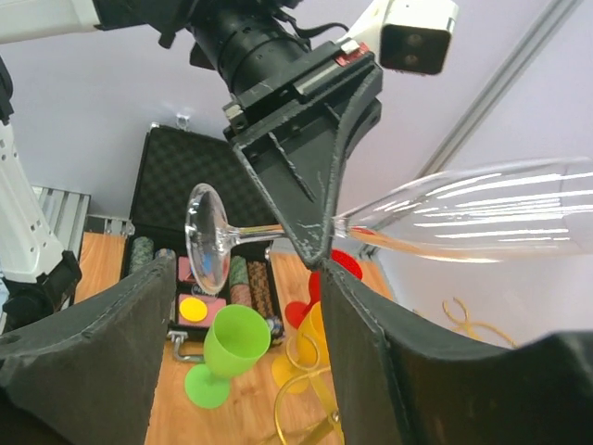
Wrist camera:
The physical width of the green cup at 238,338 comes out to 6.6 cm.
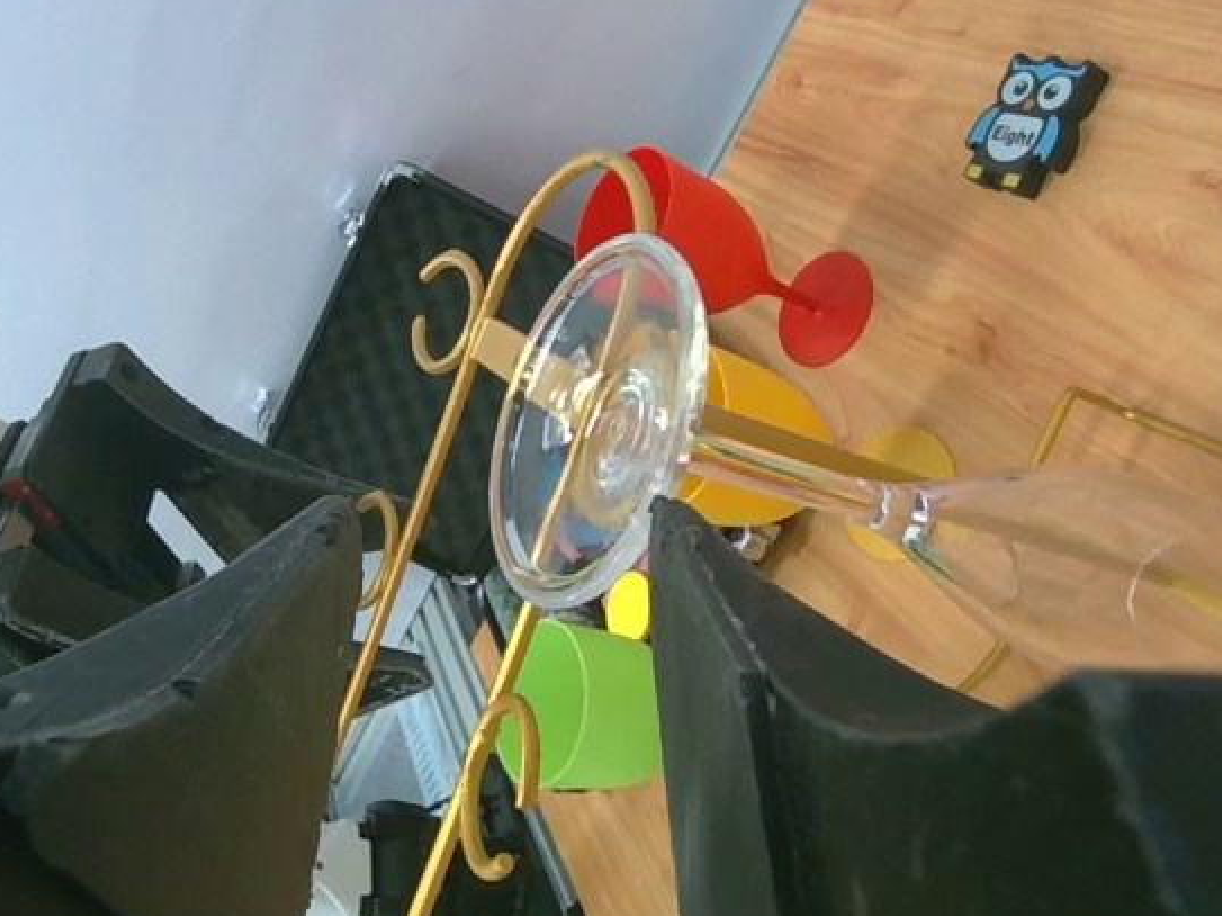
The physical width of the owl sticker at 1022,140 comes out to 4.8 cm.
